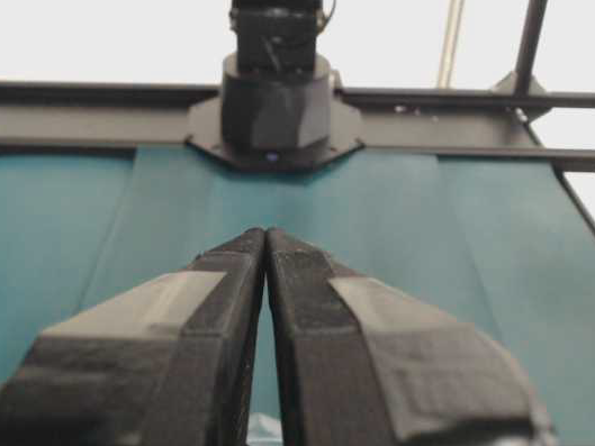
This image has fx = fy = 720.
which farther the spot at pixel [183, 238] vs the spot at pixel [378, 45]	The spot at pixel [378, 45].
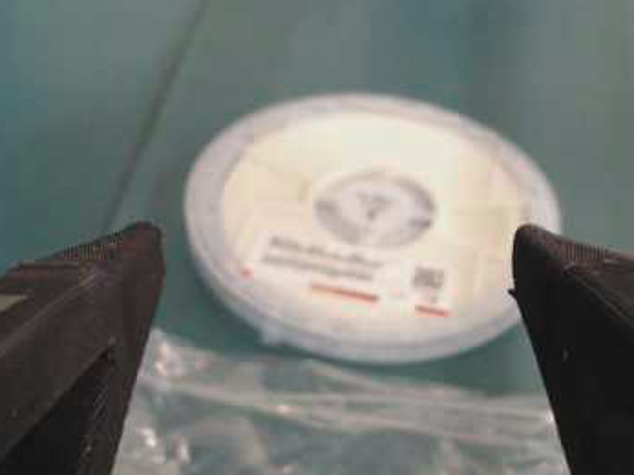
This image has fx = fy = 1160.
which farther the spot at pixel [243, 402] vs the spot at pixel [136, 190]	The spot at pixel [136, 190].
